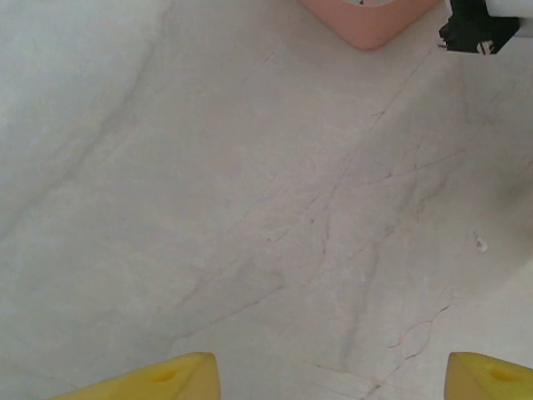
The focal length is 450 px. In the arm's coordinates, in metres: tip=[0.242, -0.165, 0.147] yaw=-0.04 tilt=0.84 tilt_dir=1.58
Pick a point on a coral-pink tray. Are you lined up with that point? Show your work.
Coral-pink tray: at (324, 10)
Where the gripper would land if lowered straight down: (346, 382)
Error right in the image ≈ -0.007 m
Error up in the image ≈ 0.206 m
Image right, in the arm's axes = (cos(yaw), sin(yaw)) = (cos(-0.04), sin(-0.04)) = (0.999, -0.040)
Image up, in the arm's axes = (-sin(yaw), cos(yaw)) = (0.040, 0.999)
Move = error right × image right + error up × image up = -0.007 × (0.999, -0.040) + 0.206 × (0.040, 0.999) = (0.001, 0.206) m
New position = tip + move = (0.242, -0.165) + (0.001, 0.206) = (0.243, 0.041) m
Distance to move = √(0.001² + 0.206²) = 0.206 m
Lined up (within 0.02 m)? 0.206 ≥ 0.02, so no
